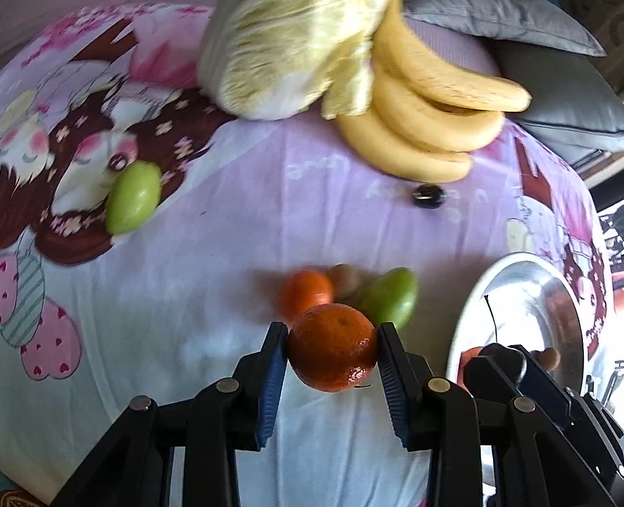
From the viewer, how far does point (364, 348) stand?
0.10 metres

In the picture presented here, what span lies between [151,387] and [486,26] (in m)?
0.66

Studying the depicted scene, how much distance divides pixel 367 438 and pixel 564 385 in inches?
10.10

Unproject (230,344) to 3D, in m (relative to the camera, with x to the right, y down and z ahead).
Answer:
(-0.052, 0.058, 0.175)

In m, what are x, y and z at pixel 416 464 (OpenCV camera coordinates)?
(0.077, 0.161, 0.170)

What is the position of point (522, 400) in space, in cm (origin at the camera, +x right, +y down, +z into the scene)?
(6.0, 4.3, 6.1)

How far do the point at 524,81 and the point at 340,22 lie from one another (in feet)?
1.48

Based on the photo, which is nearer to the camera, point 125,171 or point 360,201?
point 125,171

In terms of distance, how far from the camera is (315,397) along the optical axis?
0.18 m

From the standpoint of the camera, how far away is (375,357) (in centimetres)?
10.6

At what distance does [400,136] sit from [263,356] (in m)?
0.21

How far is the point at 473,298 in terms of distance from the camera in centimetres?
19.4

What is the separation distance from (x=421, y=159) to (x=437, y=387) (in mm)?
210

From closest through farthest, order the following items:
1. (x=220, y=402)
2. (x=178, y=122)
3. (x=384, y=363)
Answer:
(x=220, y=402)
(x=384, y=363)
(x=178, y=122)

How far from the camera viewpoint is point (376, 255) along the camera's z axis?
21.8 cm

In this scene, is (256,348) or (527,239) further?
(527,239)

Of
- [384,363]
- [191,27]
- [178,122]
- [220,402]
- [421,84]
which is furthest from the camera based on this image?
[191,27]

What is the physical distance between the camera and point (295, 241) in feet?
0.67

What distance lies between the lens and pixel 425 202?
23.4 centimetres

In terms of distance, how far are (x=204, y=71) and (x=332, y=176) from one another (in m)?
0.13

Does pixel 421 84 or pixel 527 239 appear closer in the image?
pixel 421 84

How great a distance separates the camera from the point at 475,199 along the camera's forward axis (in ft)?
0.87

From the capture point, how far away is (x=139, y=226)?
18.4cm
